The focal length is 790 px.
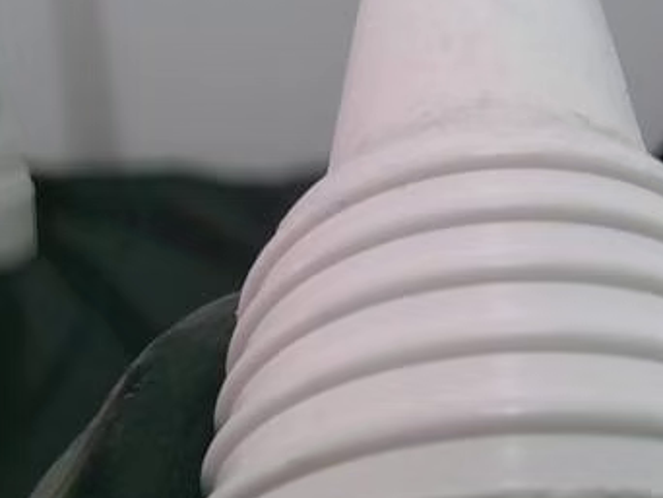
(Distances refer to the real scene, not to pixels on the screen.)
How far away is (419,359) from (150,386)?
26mm

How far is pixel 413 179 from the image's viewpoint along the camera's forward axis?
61 millimetres

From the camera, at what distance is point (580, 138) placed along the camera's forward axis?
0.060m

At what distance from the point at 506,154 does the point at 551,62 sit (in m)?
0.018

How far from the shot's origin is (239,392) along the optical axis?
0.063 m

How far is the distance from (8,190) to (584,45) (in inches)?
15.20

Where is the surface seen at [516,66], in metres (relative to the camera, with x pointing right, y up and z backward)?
(0.017, 0.017, -0.072)

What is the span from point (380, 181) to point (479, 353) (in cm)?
1.6

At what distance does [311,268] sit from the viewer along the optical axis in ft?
0.202

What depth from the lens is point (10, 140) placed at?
17.07 inches

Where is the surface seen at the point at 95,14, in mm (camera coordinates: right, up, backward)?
(-121, 122, -420)

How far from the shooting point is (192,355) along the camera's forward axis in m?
0.072

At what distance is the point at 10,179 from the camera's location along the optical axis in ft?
1.395

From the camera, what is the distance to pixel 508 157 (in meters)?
0.059

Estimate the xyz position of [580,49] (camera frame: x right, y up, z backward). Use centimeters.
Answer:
(2.4, 2.0, -7.5)

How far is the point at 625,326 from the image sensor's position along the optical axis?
0.053m
